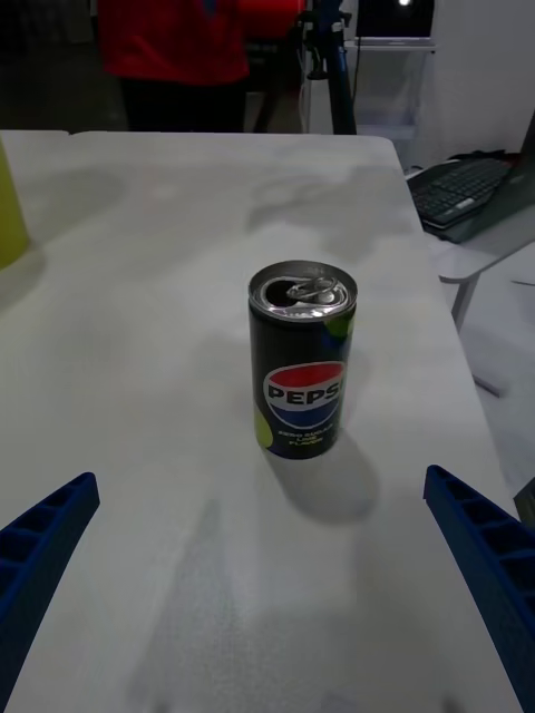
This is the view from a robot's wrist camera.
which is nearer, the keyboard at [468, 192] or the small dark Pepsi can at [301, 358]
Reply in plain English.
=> Of the keyboard at [468, 192] and the small dark Pepsi can at [301, 358], the camera is closer to the small dark Pepsi can.
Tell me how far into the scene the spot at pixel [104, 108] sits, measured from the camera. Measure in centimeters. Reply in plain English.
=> From the viewpoint of this photo, the spot at pixel [104, 108] is 359.7 centimeters away.
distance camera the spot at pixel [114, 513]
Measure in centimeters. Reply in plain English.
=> The spot at pixel [114, 513] is at a depth of 23.5 centimeters.
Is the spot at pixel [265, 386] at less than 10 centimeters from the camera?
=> no
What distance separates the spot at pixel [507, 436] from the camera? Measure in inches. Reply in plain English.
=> From the viewpoint of this photo, the spot at pixel [507, 436] is 51.1 inches away.
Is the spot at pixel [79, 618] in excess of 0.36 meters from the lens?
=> no
